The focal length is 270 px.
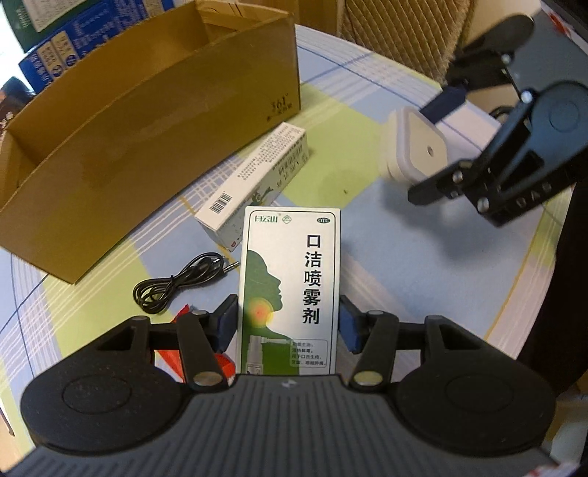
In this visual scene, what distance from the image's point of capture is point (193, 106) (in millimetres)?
199

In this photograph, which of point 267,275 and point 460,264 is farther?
point 460,264

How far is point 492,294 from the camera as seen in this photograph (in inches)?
7.26

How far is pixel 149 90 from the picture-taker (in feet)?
0.526

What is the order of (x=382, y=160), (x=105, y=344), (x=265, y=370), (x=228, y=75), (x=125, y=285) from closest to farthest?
(x=105, y=344), (x=265, y=370), (x=382, y=160), (x=228, y=75), (x=125, y=285)

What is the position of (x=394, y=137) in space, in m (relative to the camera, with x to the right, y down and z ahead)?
(0.067, -0.062, 0.158)

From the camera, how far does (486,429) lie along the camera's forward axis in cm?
3.4

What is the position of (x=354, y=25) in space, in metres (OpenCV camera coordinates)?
(0.216, -0.697, 0.700)

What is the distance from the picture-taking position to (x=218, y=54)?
0.176m

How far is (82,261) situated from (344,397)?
0.275m

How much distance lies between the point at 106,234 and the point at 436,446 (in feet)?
0.918

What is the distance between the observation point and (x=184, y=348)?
76mm

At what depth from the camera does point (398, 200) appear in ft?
0.766

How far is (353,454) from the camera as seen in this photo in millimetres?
37

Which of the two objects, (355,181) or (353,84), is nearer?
(355,181)

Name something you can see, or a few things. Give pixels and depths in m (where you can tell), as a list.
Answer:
- tablecloth [367,234]: 0.221 m
- green-and-white spray box [290,289]: 0.142 m
- coiled black audio cable [176,284]
- night light [416,146]: 0.155 m

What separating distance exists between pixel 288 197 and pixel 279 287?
4.71 inches

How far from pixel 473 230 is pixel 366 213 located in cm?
10.6
